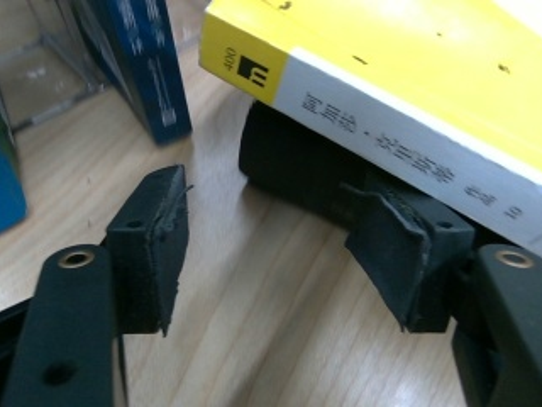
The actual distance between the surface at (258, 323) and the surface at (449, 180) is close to 3 in.
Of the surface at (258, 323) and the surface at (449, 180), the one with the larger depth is the surface at (258, 323).
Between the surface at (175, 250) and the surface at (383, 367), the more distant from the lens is the surface at (383, 367).
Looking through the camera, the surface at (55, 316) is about 2 in away.
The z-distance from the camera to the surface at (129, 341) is 4 in.
